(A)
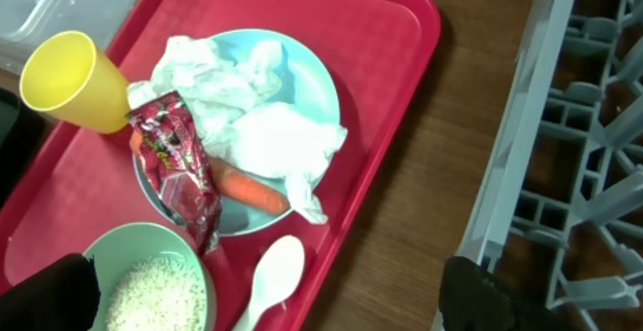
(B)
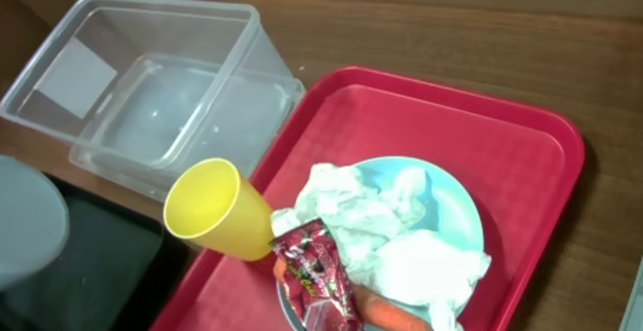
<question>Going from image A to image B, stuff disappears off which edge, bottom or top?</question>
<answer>bottom</answer>
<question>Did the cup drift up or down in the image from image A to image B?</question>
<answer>down</answer>
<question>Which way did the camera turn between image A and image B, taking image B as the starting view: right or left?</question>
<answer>right</answer>
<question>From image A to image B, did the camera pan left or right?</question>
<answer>left</answer>
